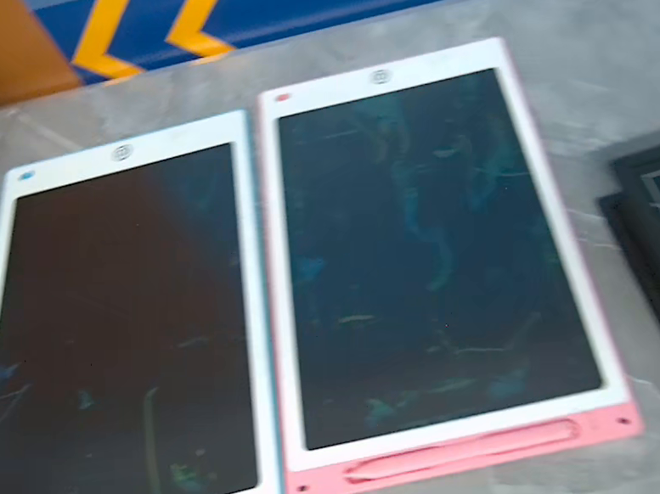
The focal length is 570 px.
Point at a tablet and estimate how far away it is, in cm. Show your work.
Pixel: (446, 361)
Edge pixels: (271, 297), (573, 235)
Apparent size = √((573 − 271)² + (297 − 235)²) = 308 px
Real size ≈ 19.2 cm
Distance from the camera = focal length × real size / apparent size = 570 × 19.2 / 308 = 35.5 cm
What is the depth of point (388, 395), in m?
0.323
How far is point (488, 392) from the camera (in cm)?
31.6
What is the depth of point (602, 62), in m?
0.418
